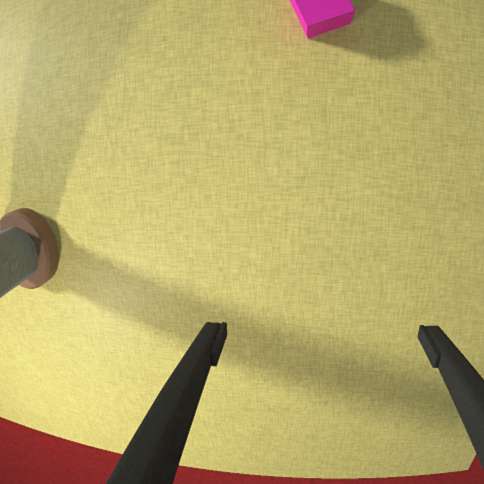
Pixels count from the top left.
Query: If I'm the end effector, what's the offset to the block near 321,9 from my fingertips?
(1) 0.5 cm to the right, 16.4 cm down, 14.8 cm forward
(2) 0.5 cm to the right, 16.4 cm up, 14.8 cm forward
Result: (2) 0.5 cm to the right, 16.4 cm up, 14.8 cm forward
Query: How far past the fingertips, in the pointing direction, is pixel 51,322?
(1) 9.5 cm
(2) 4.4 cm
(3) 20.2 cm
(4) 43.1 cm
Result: (3) 20.2 cm
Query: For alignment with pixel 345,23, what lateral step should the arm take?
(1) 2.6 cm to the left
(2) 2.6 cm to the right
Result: (2) 2.6 cm to the right
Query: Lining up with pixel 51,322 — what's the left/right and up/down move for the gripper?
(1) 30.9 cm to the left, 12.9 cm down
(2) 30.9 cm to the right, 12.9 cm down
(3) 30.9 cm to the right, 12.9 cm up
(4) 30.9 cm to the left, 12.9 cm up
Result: (1) 30.9 cm to the left, 12.9 cm down
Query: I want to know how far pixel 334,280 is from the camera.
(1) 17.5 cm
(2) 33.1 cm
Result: (2) 33.1 cm
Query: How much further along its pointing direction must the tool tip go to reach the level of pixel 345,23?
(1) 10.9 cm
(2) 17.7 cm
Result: (2) 17.7 cm
